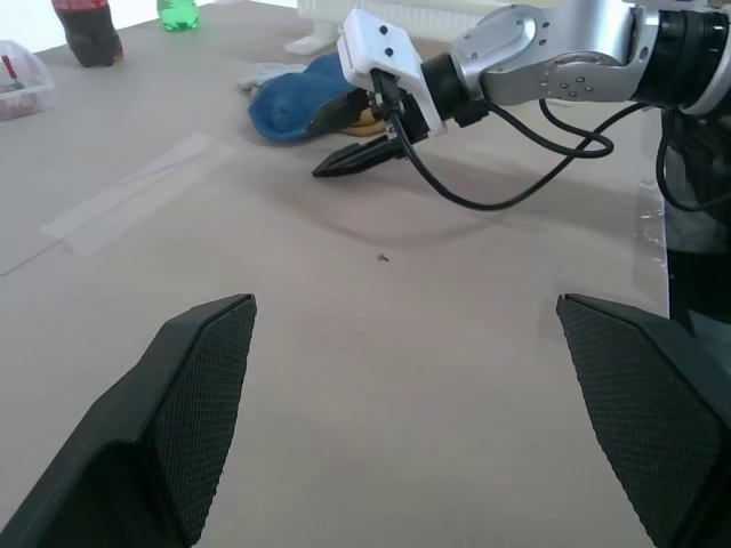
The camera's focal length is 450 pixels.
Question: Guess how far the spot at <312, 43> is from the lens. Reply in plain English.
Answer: The range from the camera to the spot at <312, 43> is 642 mm.

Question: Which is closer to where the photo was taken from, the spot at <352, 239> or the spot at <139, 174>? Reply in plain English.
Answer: Between the spot at <352, 239> and the spot at <139, 174>, the one closer to the camera is the spot at <352, 239>.

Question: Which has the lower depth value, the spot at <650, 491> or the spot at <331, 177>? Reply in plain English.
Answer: Comparing the spot at <650, 491> with the spot at <331, 177>, the nearer to the camera is the spot at <650, 491>.

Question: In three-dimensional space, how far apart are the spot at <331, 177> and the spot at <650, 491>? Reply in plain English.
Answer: The vector from the spot at <331, 177> to the spot at <650, 491> has a length of 330 mm.

